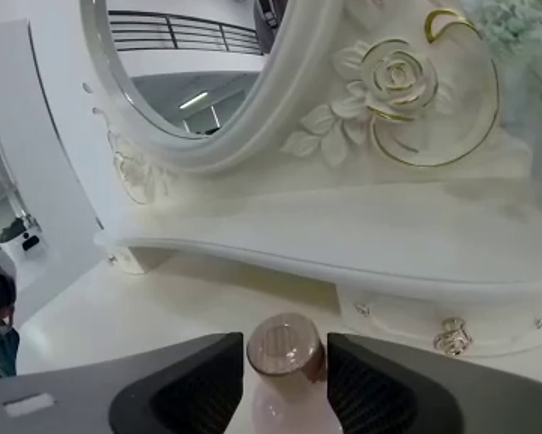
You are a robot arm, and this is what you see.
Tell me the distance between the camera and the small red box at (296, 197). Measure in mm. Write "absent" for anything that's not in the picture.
absent
Work out how far the point at (302, 272) is from the camera's viewpoint. Measure in mm.
153 millimeters
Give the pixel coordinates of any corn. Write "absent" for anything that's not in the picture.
absent
